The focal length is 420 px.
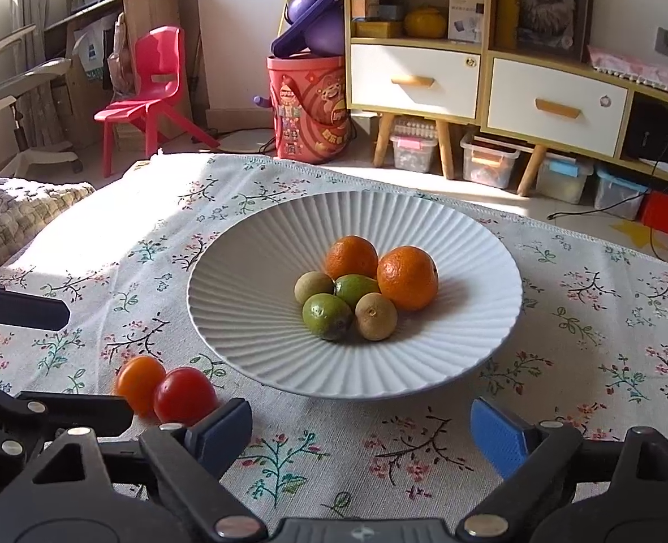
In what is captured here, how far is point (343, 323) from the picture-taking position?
25.1cm

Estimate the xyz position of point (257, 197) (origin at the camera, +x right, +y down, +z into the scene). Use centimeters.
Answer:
(-8.1, -7.9, 43.5)

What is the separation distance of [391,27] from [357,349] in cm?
109.6

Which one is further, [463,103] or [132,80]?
[132,80]

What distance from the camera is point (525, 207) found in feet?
3.61

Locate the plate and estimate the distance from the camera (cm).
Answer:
[263, 238], 32.1 cm

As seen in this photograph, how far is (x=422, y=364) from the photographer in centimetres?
21.0

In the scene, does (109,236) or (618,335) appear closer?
(618,335)

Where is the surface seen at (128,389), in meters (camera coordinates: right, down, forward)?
(-0.121, 0.066, 0.218)

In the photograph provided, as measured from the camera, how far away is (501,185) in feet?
3.82

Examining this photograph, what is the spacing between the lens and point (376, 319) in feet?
0.81

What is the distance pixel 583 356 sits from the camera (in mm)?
251

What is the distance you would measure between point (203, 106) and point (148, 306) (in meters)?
1.70

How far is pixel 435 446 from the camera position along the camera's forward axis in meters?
0.20

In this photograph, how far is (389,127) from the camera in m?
1.22

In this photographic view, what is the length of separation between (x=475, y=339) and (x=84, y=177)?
1739mm

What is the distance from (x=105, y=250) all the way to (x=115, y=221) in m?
0.05

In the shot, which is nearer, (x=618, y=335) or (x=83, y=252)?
(x=618, y=335)
